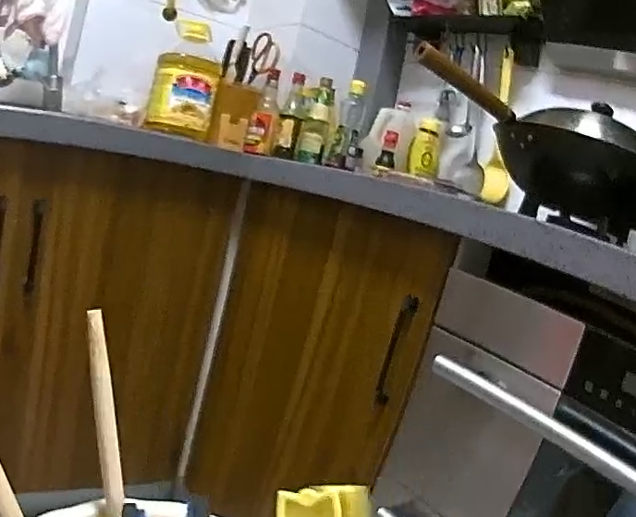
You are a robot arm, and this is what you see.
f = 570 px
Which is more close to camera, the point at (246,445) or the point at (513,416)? The point at (513,416) is closer.
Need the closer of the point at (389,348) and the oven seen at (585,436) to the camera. It's the oven seen at (585,436).
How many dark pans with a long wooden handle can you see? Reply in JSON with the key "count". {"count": 1}
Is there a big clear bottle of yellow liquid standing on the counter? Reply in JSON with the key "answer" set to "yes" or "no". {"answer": "yes"}
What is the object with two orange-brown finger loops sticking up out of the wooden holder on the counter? It is a pair of scissors.
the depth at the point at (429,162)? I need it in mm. Somewhere near 1402 mm.
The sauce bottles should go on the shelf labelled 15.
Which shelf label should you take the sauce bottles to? You should take them to the shelf labelled 15.
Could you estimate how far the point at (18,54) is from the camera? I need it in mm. 1081 mm or so.
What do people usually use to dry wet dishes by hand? A dish towel
